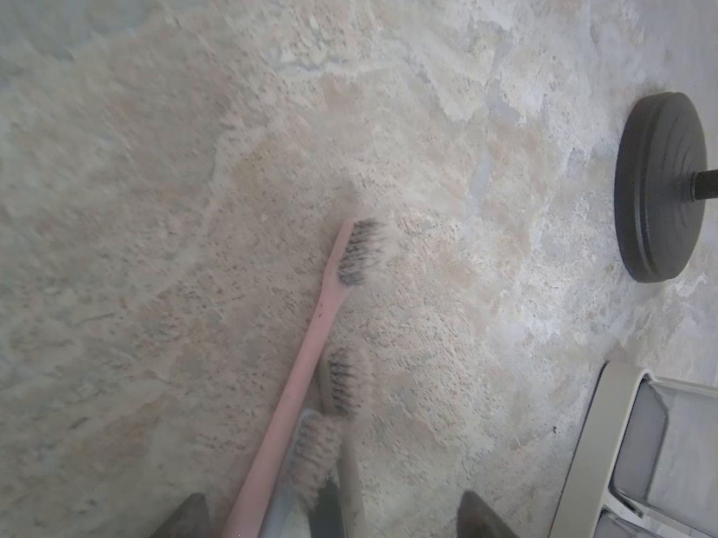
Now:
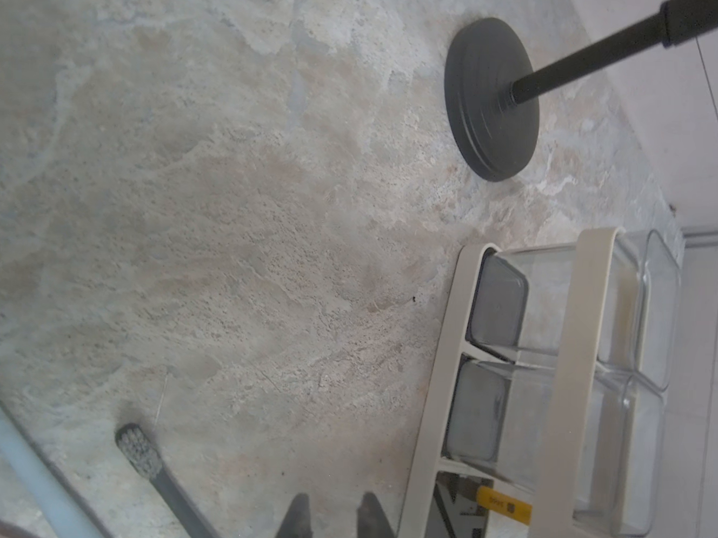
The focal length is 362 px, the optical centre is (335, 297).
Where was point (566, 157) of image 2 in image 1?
[702, 253]
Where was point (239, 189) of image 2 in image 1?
[403, 299]
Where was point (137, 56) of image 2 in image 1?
[319, 116]
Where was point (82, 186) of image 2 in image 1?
[227, 300]
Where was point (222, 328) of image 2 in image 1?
[359, 491]
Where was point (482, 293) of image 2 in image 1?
[630, 430]
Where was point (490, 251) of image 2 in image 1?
[645, 380]
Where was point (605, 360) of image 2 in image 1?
out of view
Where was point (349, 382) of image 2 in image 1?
out of view
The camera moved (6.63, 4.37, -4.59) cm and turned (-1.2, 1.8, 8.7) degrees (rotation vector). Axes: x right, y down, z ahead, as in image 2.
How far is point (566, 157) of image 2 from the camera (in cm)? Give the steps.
Match in image 1: (702, 253)
Lens distortion: small, but non-square pixels can throw off triangulation
Depth by eye ~ 37.5 cm
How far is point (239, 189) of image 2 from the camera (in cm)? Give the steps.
Match in image 1: (403, 299)
Lens distortion: small
Corrected for the turn = (403, 299) rotated by (1.2, -1.8, -8.7) degrees = (390, 282)
Disparity in x = 390 - 239 = 151 px
Pixels from centre = 390 - 335 = 55 px
Depth = (focal length * move right - pixels from centre * move ahead) / disparity = (362 * 6.63 - 55 * (-4.59)) / 151 = (2400.06 - (-252.45)) / 151 = 2652.51 / 151 = 17.6 cm
